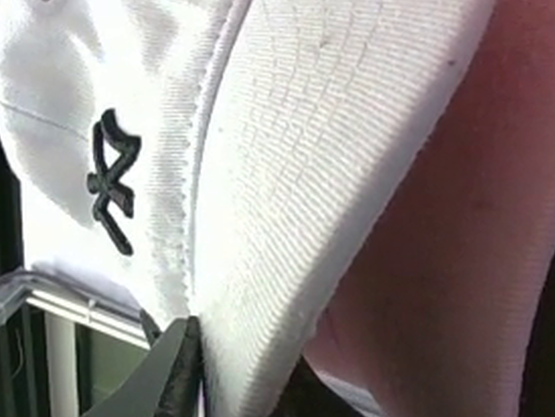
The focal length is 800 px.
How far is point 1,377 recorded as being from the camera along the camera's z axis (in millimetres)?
3579

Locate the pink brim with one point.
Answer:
[527,130]

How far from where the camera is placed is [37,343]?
3788mm

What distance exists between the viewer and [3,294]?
1059 mm

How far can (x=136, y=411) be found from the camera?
0.306 ft

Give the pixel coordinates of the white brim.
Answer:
(345,90)
